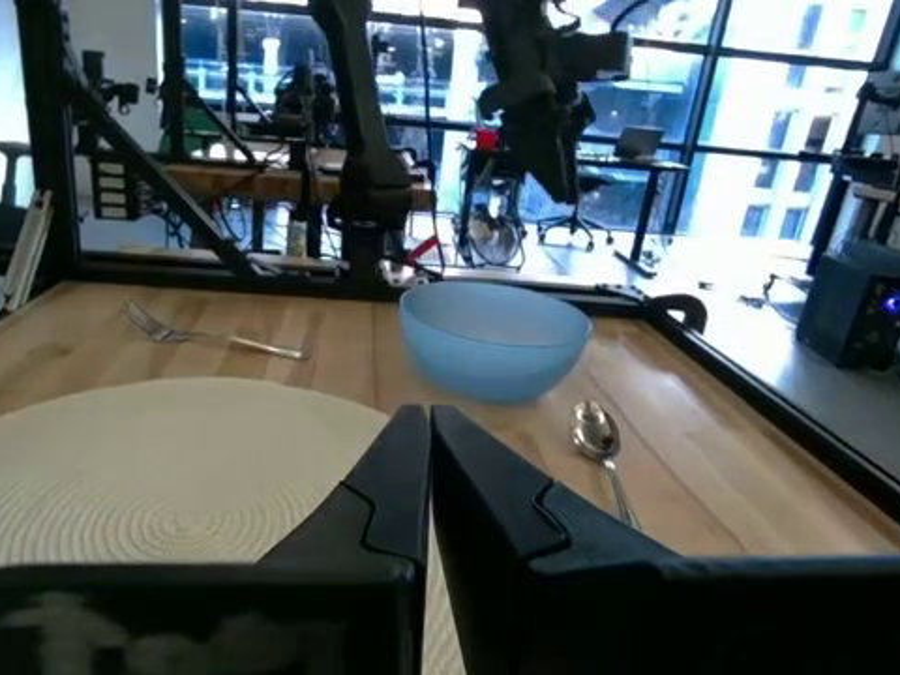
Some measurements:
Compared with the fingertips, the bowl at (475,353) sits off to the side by 6.3 cm right.
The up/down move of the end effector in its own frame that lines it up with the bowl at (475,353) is 13.0 cm down.
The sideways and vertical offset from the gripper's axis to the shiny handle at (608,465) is 15.3 cm right and 19.0 cm down.
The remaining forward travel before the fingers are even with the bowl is 35.8 cm.
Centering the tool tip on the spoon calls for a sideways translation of 15.1 cm right.
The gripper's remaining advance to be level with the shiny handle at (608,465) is 28.7 cm.
